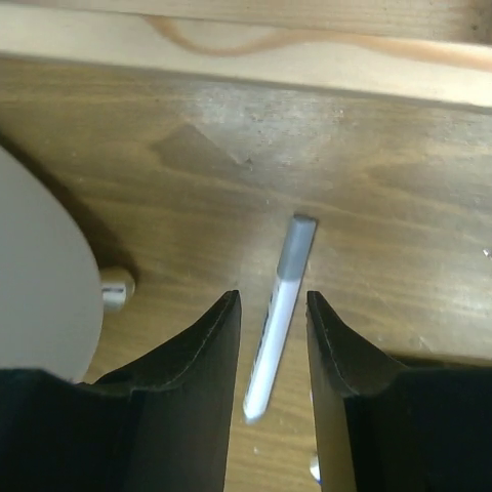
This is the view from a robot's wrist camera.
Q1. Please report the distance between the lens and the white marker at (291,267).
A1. around 0.194 m

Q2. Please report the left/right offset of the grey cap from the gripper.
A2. 0.011 m right

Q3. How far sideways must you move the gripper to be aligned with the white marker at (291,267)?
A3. 0.008 m right

